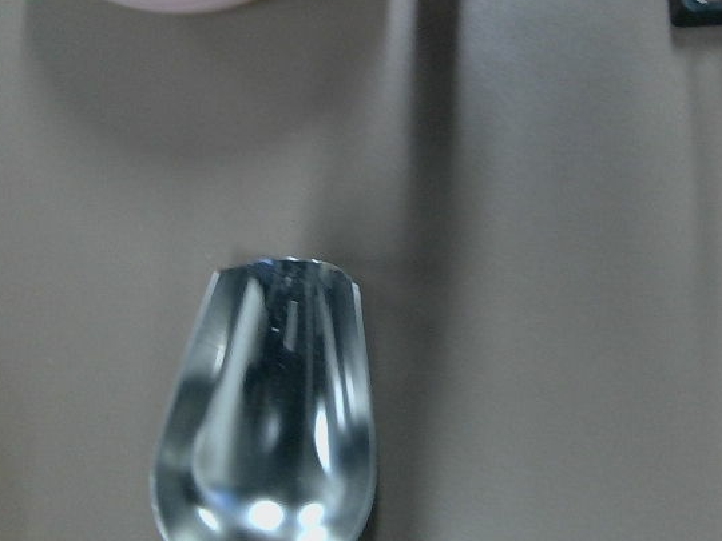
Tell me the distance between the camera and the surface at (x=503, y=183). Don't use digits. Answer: Thirty-two centimetres
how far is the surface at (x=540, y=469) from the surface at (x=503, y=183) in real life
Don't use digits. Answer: Fourteen centimetres
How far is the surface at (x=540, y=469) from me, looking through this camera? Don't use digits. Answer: Thirty centimetres
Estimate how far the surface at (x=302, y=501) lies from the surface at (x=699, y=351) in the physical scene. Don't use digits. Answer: Twenty centimetres
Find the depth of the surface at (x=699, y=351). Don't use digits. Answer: Twenty-nine centimetres
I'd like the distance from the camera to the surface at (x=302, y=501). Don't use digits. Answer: Twenty-nine centimetres
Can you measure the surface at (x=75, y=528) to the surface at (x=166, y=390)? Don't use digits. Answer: Eight centimetres
